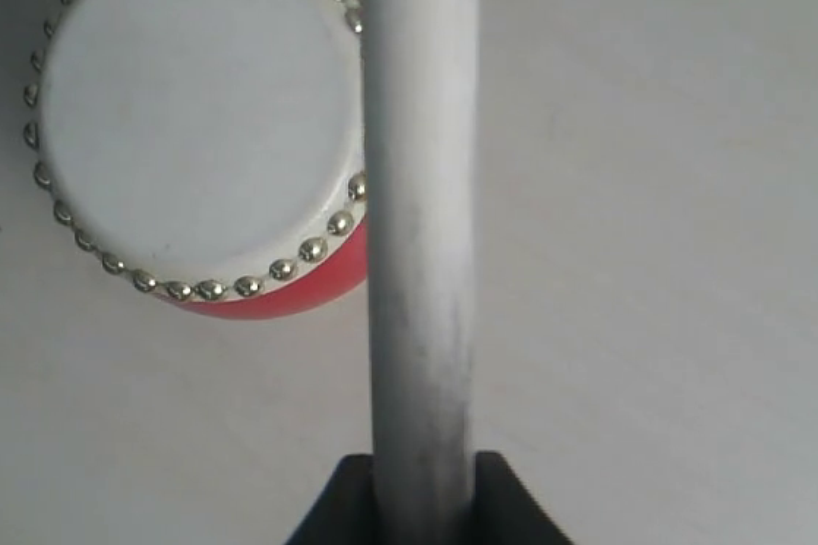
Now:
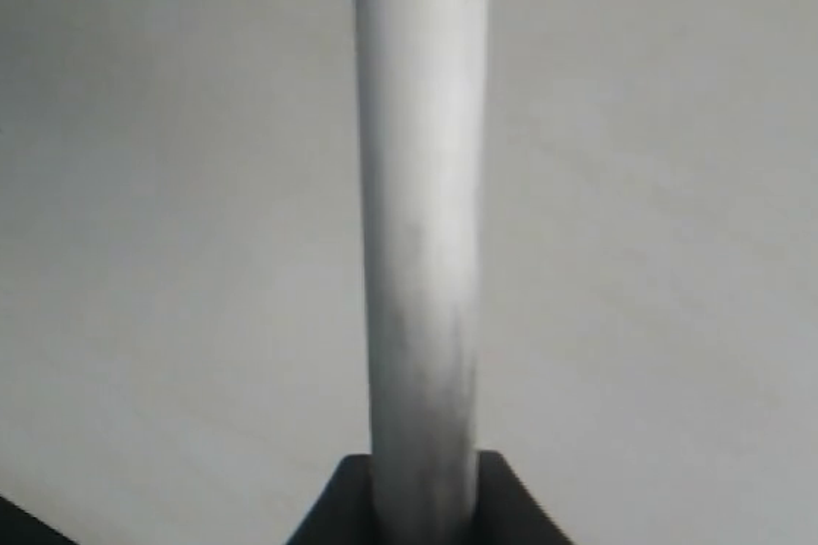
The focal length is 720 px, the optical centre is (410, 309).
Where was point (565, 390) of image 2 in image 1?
out of view
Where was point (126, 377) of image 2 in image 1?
out of view
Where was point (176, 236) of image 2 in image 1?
[78, 496]
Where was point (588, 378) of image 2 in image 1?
out of view
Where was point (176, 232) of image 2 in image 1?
[79, 493]
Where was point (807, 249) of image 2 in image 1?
hidden
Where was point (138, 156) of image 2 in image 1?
[57, 440]
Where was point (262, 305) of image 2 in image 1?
out of view
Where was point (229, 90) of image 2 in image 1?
[124, 402]
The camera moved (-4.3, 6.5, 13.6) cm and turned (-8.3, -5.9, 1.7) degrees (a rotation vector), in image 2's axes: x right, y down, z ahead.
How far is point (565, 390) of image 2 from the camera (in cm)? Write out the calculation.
Same point in image 1: out of view, so can't triangulate
Depth ≈ 21.8 cm
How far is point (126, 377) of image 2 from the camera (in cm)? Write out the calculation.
Same point in image 1: out of view, so can't triangulate
Depth ≈ 24.8 cm
